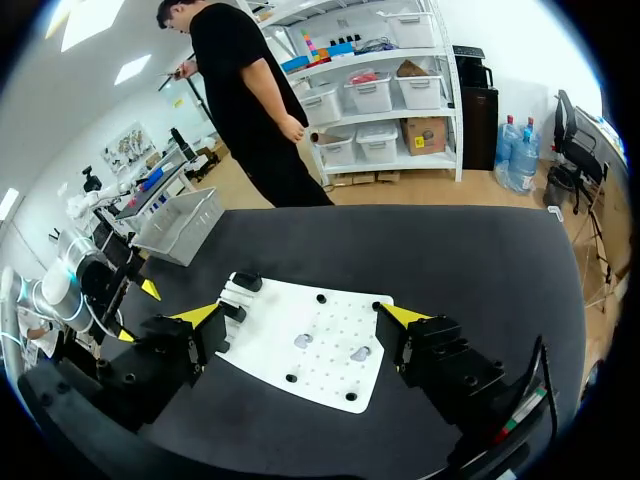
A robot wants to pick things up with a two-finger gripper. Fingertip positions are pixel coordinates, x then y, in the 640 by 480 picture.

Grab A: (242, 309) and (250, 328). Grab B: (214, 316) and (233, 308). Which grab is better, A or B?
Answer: A

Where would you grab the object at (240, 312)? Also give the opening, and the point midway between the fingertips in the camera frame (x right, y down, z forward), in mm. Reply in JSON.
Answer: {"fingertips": [[233, 329], [258, 309]], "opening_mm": 56, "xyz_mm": [-97, 136, 302]}

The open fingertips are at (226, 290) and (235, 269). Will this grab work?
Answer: No

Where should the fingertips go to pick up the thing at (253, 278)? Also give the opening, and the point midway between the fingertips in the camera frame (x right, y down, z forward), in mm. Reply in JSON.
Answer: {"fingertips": [[238, 293], [264, 273]], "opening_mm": 59, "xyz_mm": [-98, 88, 352]}

